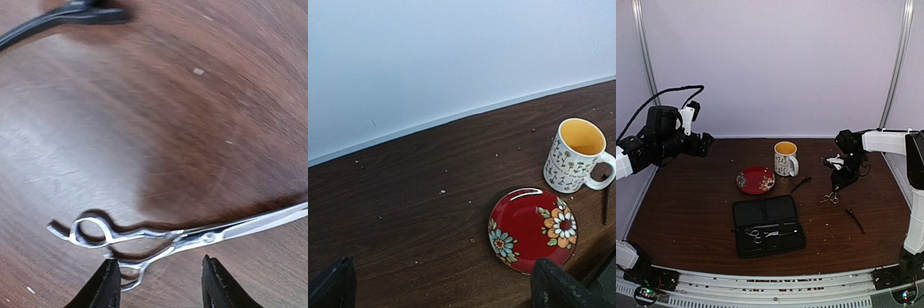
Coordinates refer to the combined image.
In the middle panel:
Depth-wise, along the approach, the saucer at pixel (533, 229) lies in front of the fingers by 21.2 centimeters.
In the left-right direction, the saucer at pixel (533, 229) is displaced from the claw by 15.3 centimeters to the right.
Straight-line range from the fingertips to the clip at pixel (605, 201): 42.9 centimeters.
